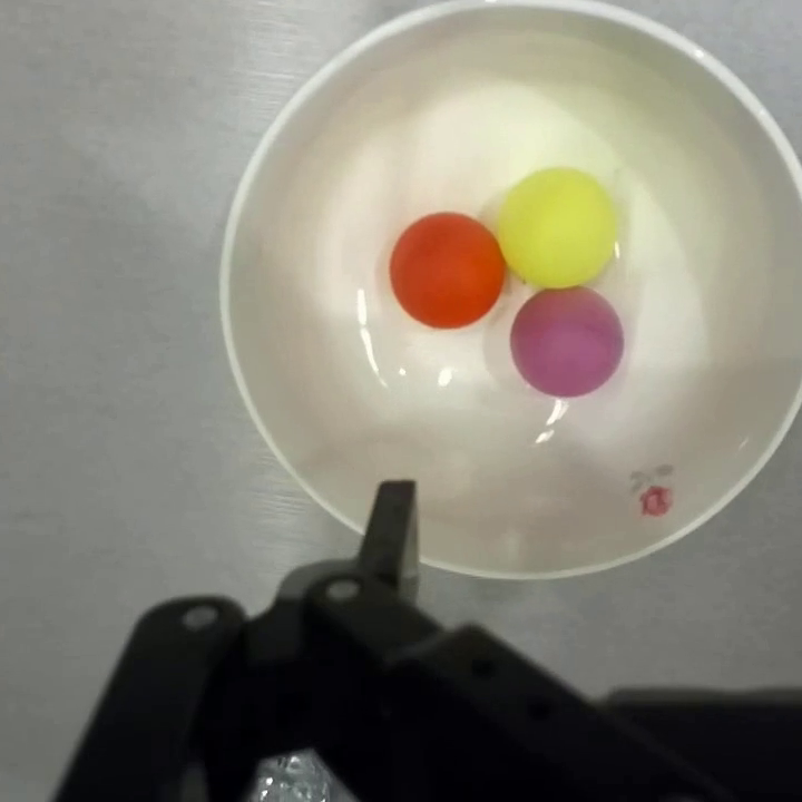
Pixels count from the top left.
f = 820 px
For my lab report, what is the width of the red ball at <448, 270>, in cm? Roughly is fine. 4 centimeters, roughly.
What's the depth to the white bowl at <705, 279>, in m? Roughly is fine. It's roughly 0.28 meters from the lens.
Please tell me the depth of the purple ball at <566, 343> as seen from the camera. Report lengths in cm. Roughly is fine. Approximately 27 centimeters.
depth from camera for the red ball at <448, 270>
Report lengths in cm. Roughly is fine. About 26 centimeters from the camera.
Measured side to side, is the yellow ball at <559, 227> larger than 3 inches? No
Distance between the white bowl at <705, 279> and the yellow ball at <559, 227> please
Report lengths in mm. I get 57 millimeters.
